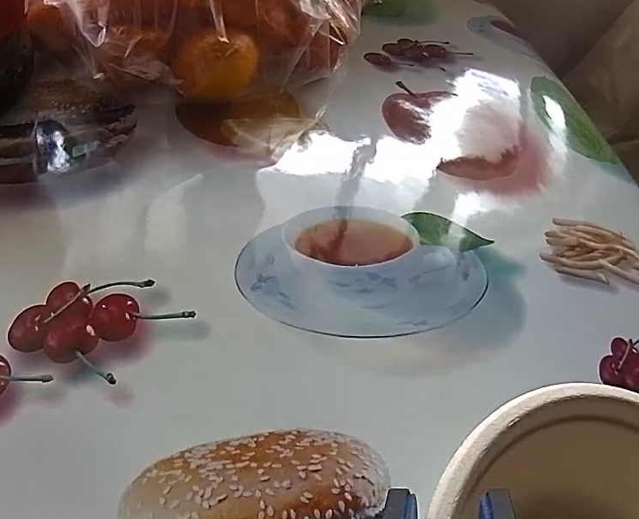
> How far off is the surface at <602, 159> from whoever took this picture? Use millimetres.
315 millimetres
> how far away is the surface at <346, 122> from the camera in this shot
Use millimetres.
277 millimetres
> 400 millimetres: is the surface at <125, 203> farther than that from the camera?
No
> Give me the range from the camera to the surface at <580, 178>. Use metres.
0.296 metres
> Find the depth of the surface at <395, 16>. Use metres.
0.381 metres
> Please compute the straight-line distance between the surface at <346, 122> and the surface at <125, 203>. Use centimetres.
12.5 centimetres
